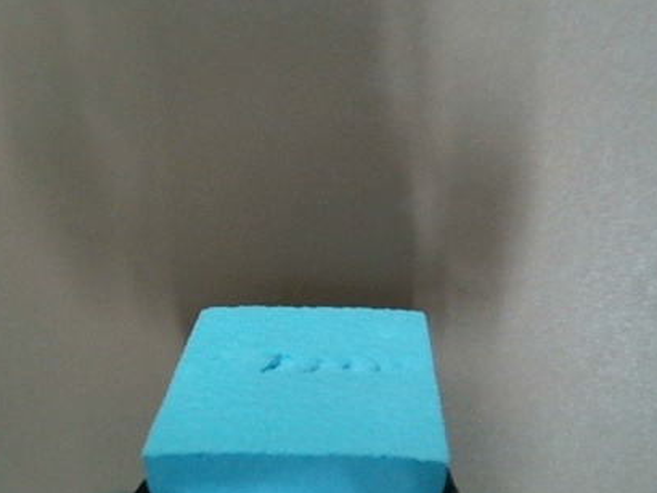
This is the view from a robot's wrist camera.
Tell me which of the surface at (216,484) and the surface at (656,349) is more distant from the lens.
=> The surface at (656,349).
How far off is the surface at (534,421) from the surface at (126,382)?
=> 12.9cm.
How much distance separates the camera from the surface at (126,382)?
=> 20.6cm.
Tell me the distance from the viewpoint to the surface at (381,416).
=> 12.5cm.
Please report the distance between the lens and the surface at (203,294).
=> 18.9cm.
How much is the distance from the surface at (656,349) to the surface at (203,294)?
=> 12.8cm.
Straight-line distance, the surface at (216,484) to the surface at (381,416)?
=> 3.4cm.
